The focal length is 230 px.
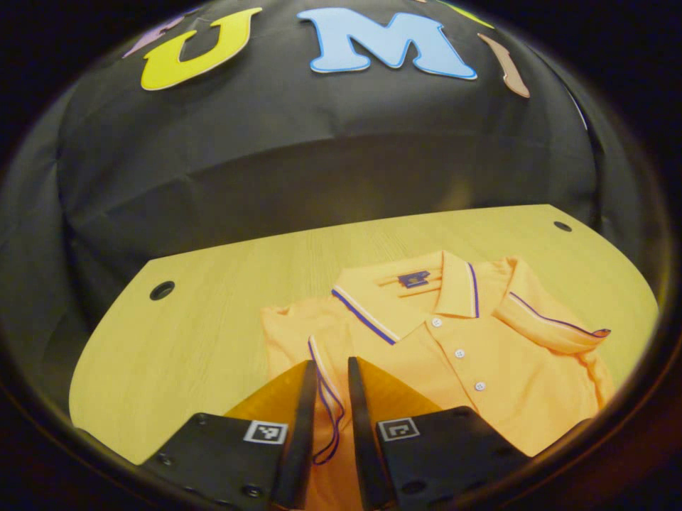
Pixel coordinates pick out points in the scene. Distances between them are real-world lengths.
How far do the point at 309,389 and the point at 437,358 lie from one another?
131 mm

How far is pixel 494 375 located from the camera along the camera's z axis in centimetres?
14.0

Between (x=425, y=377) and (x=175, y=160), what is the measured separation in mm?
586

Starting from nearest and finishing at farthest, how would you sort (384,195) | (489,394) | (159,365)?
1. (489,394)
2. (159,365)
3. (384,195)

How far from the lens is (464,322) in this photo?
20.1cm

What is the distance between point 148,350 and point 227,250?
0.903 ft

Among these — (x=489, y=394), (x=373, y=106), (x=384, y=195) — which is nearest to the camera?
(x=489, y=394)

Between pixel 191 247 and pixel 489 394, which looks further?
pixel 191 247

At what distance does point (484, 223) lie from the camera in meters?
0.399

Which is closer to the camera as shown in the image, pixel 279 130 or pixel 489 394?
pixel 489 394

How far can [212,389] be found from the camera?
0.517ft

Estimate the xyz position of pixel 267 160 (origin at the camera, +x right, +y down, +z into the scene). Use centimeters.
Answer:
(-13.7, -20.8, 38.1)

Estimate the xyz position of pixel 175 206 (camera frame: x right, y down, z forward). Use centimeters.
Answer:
(-36.9, -13.1, 40.3)

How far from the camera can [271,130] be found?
13.83 inches

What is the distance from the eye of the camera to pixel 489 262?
287 millimetres

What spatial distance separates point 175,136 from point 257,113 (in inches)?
7.70

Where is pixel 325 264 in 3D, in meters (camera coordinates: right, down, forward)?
(-0.024, 0.015, 0.338)

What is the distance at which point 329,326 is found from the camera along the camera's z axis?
8.84 inches

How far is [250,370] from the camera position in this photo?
0.599ft

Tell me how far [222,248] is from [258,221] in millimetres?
100

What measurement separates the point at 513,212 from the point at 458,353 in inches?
18.90

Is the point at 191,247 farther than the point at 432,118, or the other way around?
the point at 191,247

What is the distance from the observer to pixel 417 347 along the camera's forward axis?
18.9 cm
